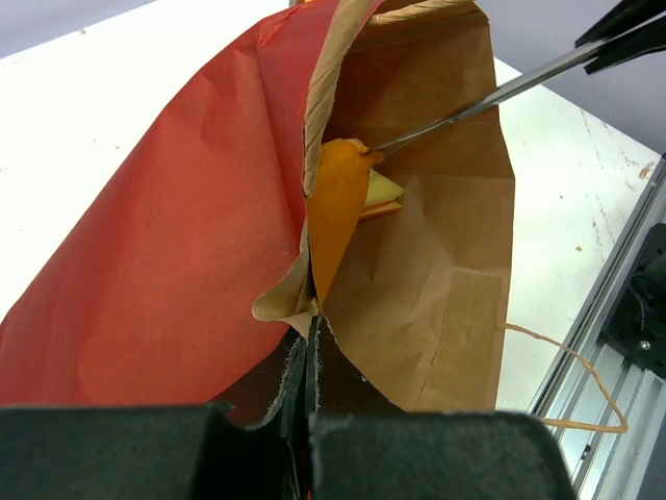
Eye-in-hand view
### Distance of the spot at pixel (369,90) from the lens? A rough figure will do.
11 in.

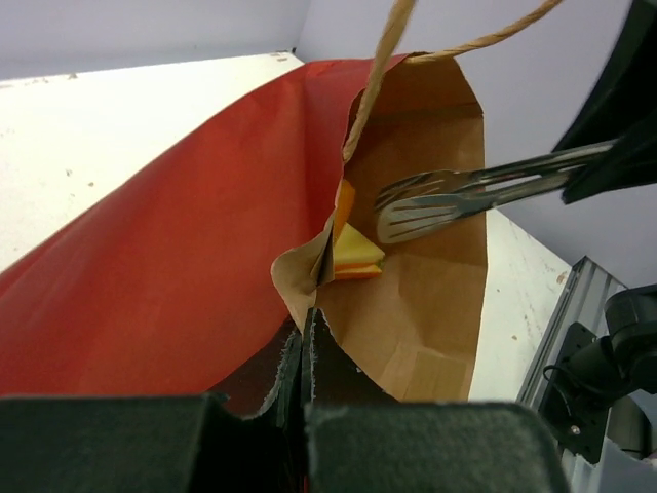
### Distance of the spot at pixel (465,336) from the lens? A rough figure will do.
12 in.

